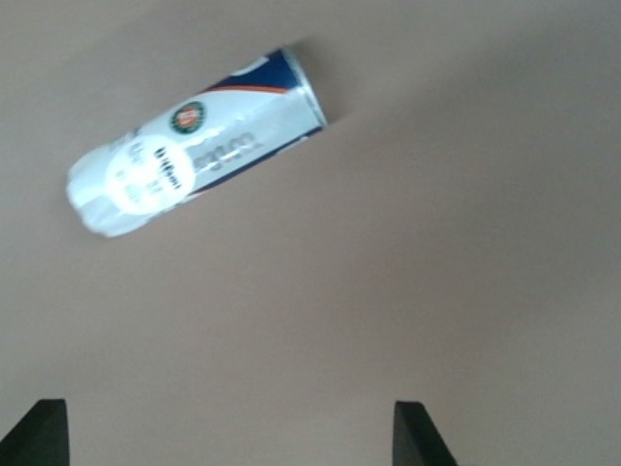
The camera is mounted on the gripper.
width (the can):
6.9 centimeters
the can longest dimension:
20.7 centimeters
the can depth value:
41.3 centimeters
